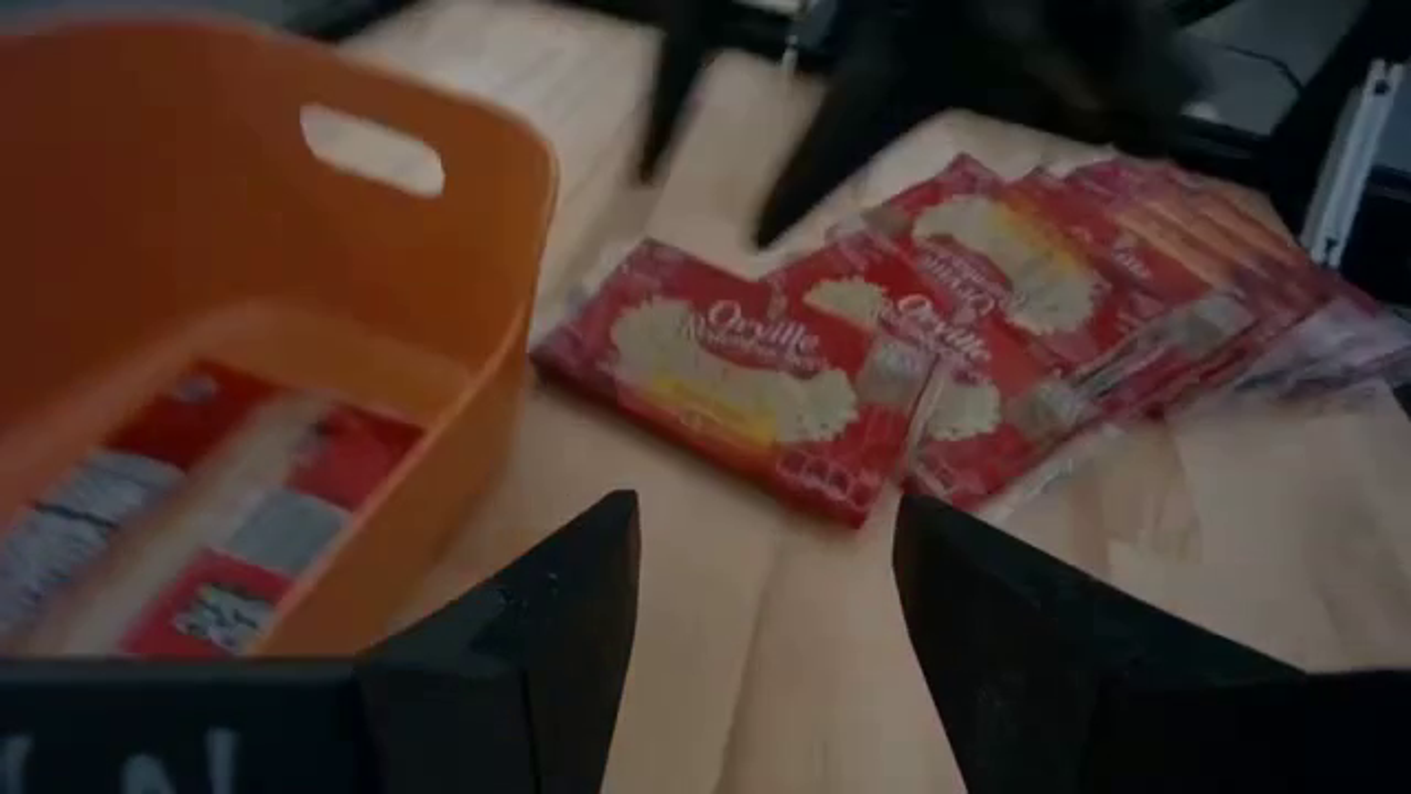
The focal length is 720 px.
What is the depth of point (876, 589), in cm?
26.3
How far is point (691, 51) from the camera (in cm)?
16.6
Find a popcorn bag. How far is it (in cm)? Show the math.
Position in the image: (752, 376)
Edge pixels: (578, 306), (902, 445)
Span in the image = √((902 - 578)² + (445 - 306)²) = 353 px
Physical span ≈ 15.7 cm
Distance = focal length · physical span / span in the image = 720 · 15.7 / 353 = 32.0 cm
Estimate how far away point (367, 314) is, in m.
0.30
